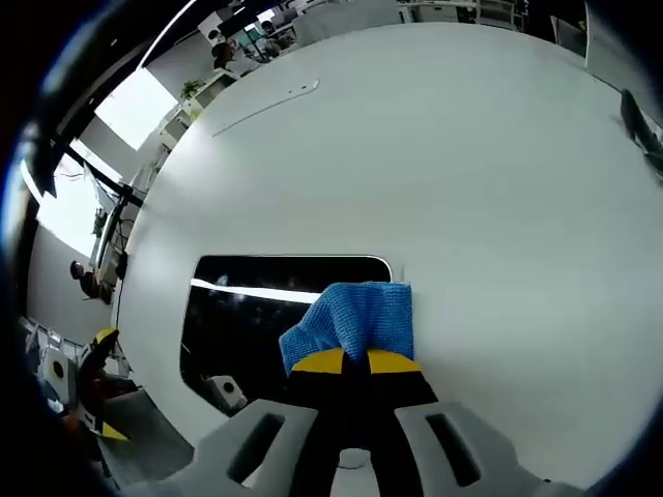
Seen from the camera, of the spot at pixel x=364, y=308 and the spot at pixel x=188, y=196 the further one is the spot at pixel x=188, y=196.
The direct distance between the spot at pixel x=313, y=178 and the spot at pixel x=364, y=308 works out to 147 mm.
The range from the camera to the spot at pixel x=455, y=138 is 172 mm.
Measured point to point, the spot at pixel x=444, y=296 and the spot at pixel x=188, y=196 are 428 mm apart.
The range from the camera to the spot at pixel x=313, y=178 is 208 mm.
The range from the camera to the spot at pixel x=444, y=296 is 129 mm.
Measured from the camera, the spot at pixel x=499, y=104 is 171 mm away.
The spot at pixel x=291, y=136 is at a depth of 259 mm.
